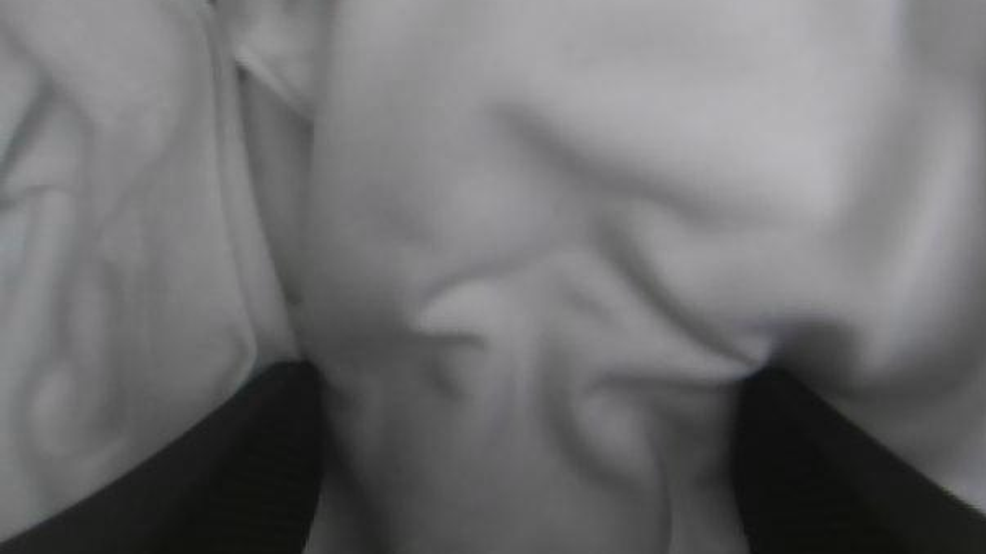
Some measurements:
Left or right: where is the cloth seen at x=638, y=131 relative to the jaws? -> right
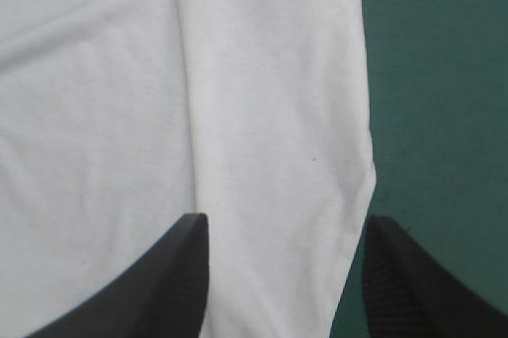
Left or right: where is the T-shirt seen at x=166, y=55 relative to the jaws? -> left
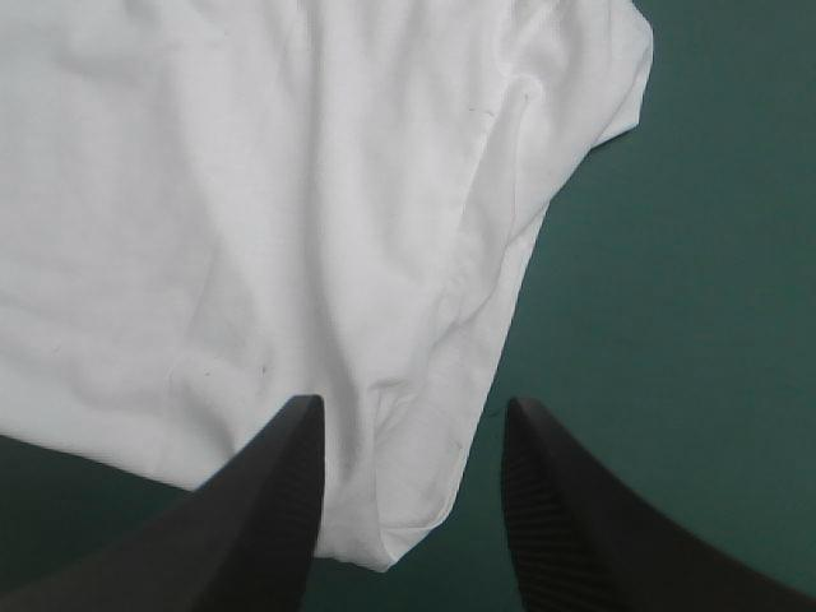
Left or right: where is the T-shirt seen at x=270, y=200 relative to the jaws? -> left
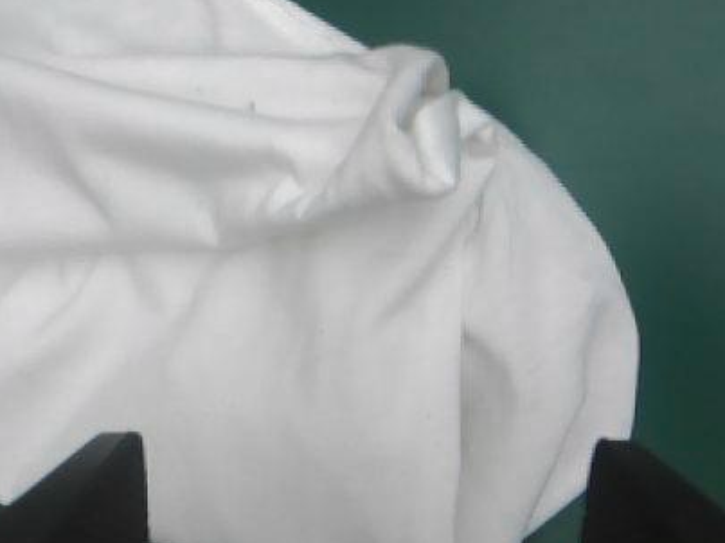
Left or right: where is the cloth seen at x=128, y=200 relative to the jaws? -> left
